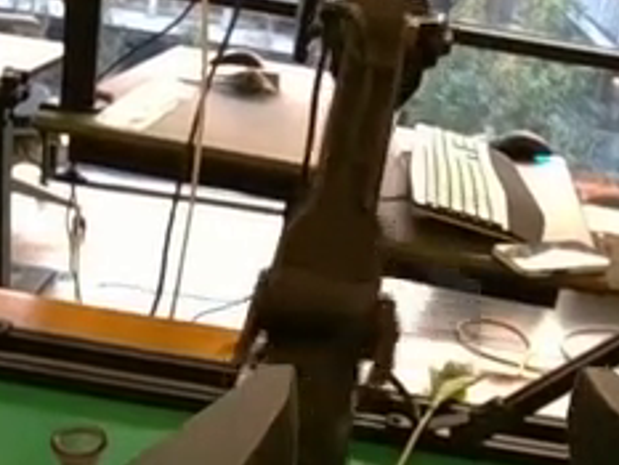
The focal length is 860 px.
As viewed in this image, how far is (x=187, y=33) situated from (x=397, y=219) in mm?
2487

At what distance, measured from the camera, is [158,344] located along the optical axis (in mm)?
921

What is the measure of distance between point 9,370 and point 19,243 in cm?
224.3

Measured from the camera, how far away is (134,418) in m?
0.803

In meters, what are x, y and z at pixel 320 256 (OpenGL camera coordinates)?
(0.007, -0.014, -0.483)

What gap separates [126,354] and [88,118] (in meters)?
0.417

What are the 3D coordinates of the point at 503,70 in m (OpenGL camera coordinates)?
(0.793, 0.658, -3.479)

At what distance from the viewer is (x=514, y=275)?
110.9 centimetres

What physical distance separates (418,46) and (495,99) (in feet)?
10.126

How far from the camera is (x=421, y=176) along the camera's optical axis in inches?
50.24

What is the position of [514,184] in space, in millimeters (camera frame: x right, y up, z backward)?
(341, 79, -1414)

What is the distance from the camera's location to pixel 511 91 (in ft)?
11.483

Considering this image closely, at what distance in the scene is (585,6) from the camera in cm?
336.5

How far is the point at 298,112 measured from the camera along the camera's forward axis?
4.340ft

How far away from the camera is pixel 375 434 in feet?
2.683

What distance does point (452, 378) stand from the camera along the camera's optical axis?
0.907 m
